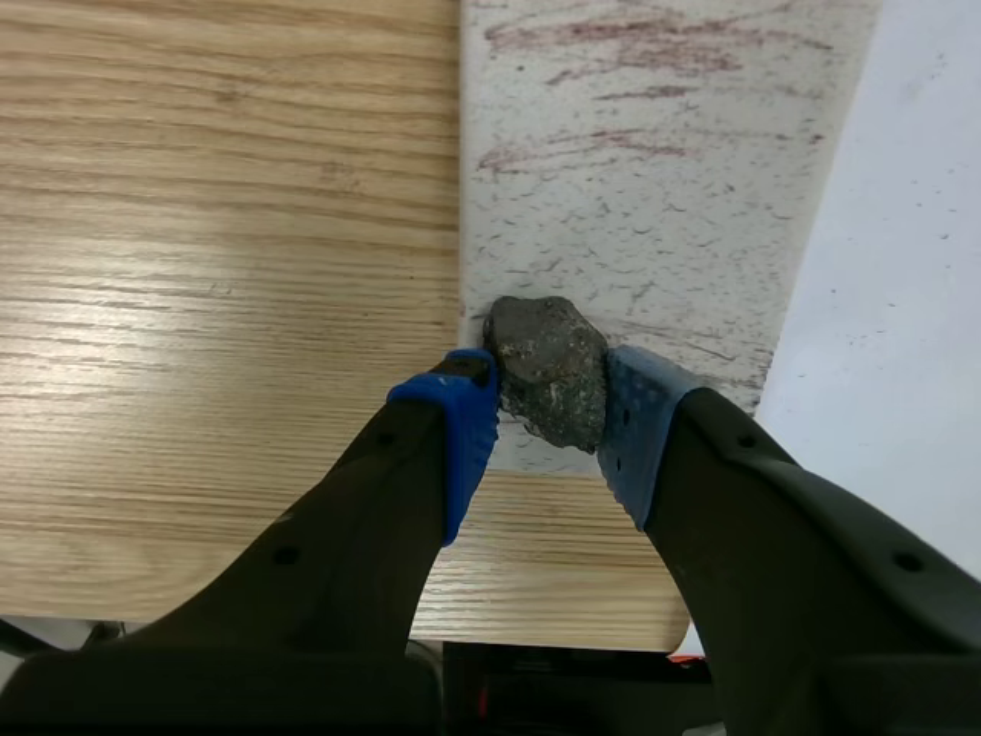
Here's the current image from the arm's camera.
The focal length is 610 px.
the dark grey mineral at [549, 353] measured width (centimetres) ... 2
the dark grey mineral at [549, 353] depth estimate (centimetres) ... 12
